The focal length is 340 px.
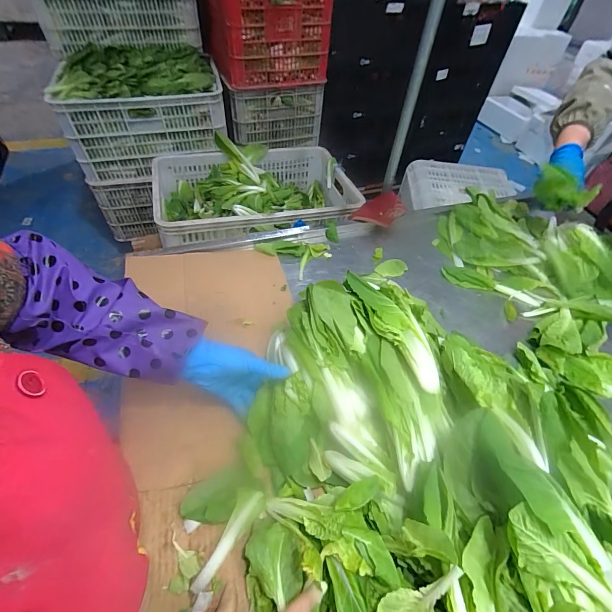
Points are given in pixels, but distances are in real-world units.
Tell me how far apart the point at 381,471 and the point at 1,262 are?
1.451ft

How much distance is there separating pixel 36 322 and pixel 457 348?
480 millimetres

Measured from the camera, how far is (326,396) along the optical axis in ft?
1.468

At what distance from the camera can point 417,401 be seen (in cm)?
43.6

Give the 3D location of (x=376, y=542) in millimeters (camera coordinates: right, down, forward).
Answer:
(75, 254, 362)

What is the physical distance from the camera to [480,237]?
0.753 m

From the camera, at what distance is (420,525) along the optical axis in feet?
1.132

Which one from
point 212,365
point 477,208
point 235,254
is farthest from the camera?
point 477,208

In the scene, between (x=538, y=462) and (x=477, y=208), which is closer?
(x=538, y=462)

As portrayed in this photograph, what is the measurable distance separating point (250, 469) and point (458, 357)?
303 mm

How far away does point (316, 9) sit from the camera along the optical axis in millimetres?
1128

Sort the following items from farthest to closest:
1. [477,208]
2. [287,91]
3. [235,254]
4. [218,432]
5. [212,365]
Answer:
[287,91] > [477,208] > [235,254] > [218,432] > [212,365]

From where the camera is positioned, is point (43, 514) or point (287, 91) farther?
point (287, 91)

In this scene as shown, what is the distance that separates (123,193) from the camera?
1373mm

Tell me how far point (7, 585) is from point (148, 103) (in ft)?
4.435

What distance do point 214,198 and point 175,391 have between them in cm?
76.4

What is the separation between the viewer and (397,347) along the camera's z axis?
47.4cm

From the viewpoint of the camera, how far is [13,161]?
1.854 m

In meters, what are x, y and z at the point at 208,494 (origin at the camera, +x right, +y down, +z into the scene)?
(-0.121, 0.233, 0.417)

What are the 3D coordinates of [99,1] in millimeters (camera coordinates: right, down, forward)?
(-705, -1041, 1153)

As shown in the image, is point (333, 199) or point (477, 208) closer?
point (477, 208)

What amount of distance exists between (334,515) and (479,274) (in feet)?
1.759

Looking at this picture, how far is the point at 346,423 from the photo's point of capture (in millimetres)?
438
